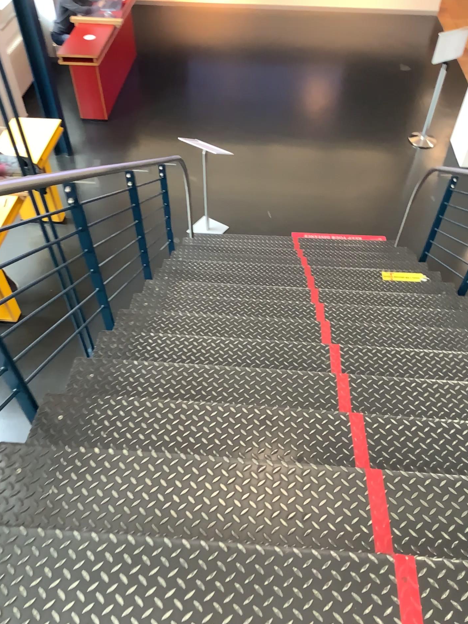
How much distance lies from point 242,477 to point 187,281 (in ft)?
7.34

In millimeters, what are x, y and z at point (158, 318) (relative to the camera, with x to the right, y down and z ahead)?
(-420, 38, 2905)

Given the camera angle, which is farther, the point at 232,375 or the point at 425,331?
the point at 425,331

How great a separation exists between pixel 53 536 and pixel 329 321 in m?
2.01

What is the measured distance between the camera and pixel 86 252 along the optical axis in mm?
2451

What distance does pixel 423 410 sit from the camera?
1.98 meters

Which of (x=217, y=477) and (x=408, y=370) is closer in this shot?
(x=217, y=477)

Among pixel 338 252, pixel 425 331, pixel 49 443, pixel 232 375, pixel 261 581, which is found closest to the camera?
pixel 261 581

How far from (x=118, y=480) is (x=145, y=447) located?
0.18 metres

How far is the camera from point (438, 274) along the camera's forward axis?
4.01 metres

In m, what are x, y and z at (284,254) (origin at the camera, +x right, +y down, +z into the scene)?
(0.44, -0.50, 4.56)

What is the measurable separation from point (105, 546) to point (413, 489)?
87 cm

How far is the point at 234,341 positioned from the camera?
8.50ft

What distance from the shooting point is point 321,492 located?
151 cm

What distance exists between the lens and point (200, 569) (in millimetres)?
1209

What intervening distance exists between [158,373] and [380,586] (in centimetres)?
128

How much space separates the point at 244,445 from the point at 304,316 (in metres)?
1.38

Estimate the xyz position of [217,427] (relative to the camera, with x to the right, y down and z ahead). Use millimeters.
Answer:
(-57, 403, 1833)

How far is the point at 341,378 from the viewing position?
2.10 m

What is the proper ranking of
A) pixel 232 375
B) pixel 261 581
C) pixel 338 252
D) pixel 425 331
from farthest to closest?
pixel 338 252 → pixel 425 331 → pixel 232 375 → pixel 261 581

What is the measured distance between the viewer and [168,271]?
3.94m

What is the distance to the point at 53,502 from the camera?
57.1 inches
